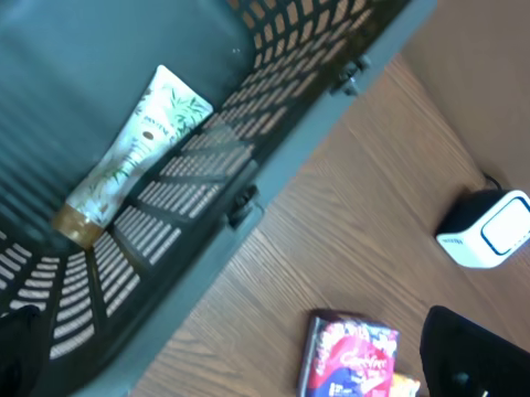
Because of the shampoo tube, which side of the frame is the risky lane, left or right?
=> left
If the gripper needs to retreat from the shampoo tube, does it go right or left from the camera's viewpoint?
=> right
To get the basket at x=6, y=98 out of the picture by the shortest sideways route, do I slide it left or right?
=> left
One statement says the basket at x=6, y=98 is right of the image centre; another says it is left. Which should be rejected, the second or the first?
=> the first
